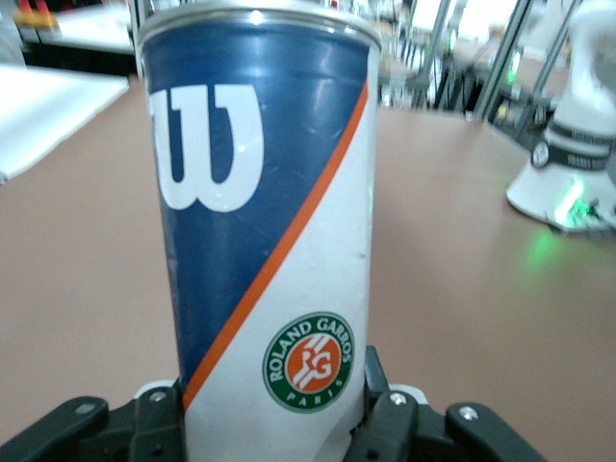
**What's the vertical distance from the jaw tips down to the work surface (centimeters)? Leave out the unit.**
19.6

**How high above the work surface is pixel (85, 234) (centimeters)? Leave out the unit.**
0.0

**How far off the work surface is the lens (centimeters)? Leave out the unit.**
34.1

